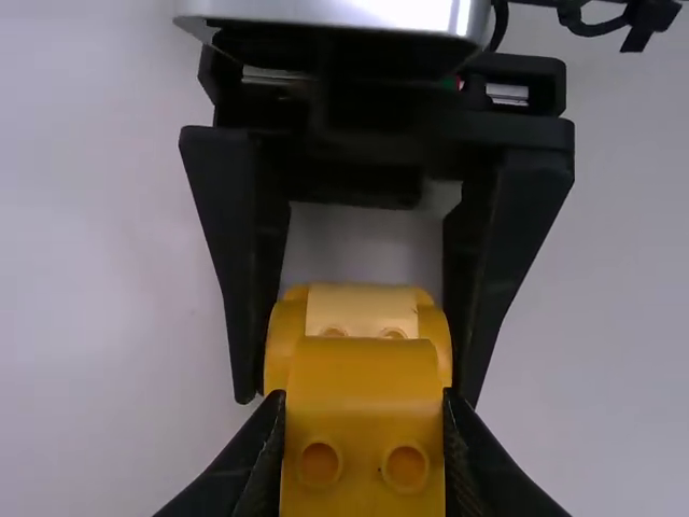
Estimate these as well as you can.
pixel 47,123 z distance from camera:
0.19 meters.
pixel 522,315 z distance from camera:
0.16 meters.
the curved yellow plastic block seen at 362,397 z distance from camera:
0.08 meters.
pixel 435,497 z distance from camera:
0.08 meters.
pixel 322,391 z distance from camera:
0.09 meters.
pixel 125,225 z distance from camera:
0.17 meters.
